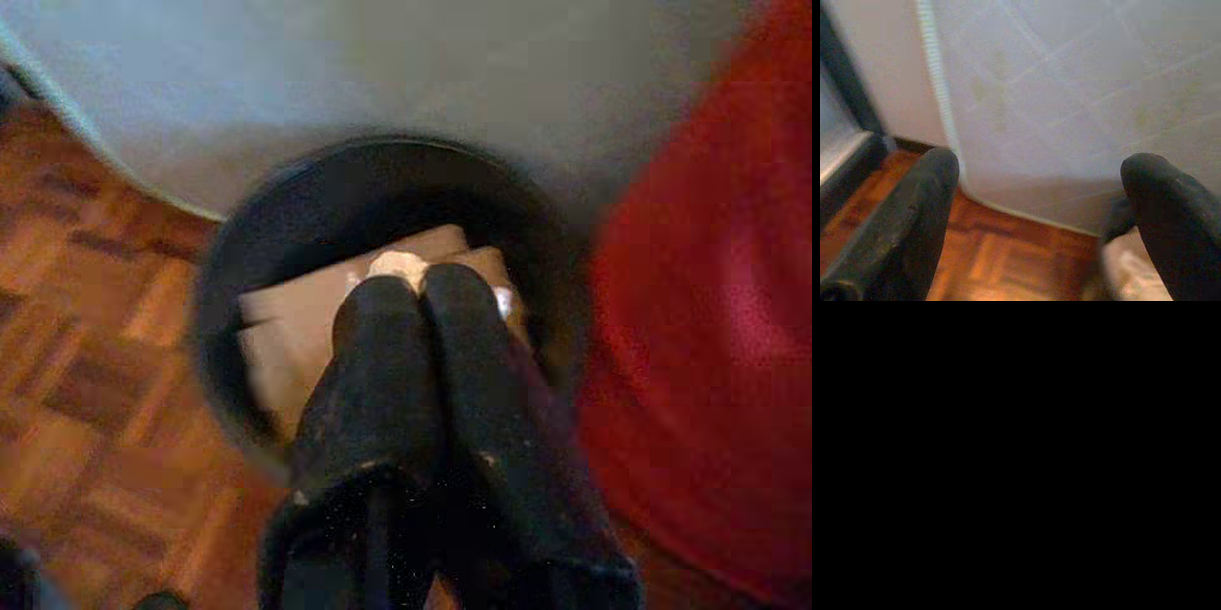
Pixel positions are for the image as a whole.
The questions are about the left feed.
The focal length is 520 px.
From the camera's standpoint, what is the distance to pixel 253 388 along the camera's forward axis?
38.8 cm

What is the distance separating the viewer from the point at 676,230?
0.818ft

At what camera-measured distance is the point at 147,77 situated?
44.0cm

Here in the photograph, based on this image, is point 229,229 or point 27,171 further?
point 27,171

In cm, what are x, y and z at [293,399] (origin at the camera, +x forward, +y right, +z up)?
(40.3, -8.8, -7.9)

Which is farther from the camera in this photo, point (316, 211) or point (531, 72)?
point (316, 211)

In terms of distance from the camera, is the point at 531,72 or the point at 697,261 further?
the point at 531,72

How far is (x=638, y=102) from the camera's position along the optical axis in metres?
0.306

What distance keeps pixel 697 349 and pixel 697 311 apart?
0.077 ft

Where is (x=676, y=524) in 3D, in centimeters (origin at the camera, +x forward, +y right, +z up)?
(33.0, 17.4, -14.5)

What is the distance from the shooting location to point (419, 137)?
384 mm

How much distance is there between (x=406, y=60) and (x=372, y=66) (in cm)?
2.6

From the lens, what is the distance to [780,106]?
0.597 feet

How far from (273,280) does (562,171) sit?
9.77 inches

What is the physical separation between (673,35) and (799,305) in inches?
5.96

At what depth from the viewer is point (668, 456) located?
0.314 metres

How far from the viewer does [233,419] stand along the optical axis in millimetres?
336
